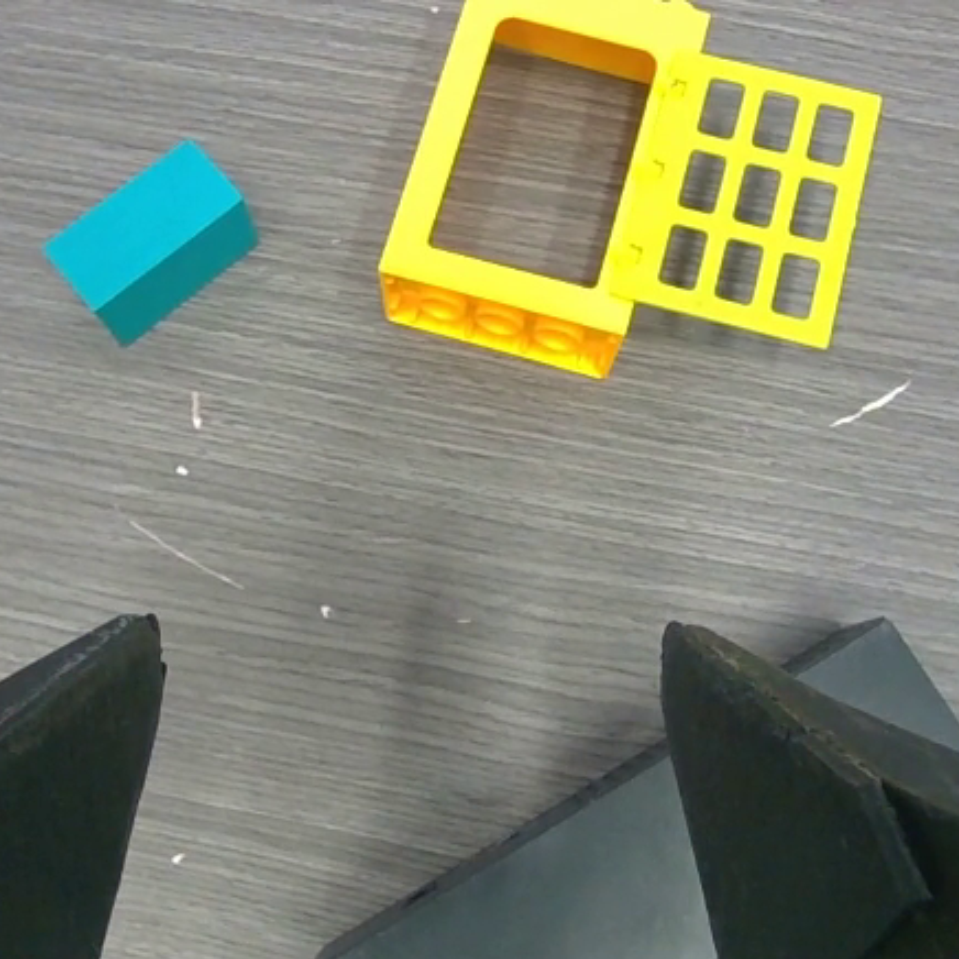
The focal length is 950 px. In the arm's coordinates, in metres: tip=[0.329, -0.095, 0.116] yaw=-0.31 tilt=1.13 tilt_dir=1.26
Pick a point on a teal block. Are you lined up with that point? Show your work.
Teal block: pixel (168, 232)
Spot straight below the gripper: (410, 702)
Gap right in the image ≈ -0.064 m
Gap up in the image ≈ 0.119 m
Image right, in the arm's axes = (cos(yaw), sin(yaw)) = (cos(-0.31), sin(-0.31)) = (0.952, -0.305)
Image up, in the arm's axes = (-sin(yaw), cos(yaw)) = (0.305, 0.952)
Move = gap right * image right + gap up * image up = -0.064 * (0.952, -0.305) + 0.119 * (0.305, 0.952) = (-0.025, 0.133) m
Goal = tip + move = (0.329, -0.095) + (-0.025, 0.133) = (0.304, 0.038) m
Length of the move = sqrt((-0.025)^2 + 0.133^2) = 0.135 m
Lined up (within 0.02 m)? 0.135 >= 0.02, so no
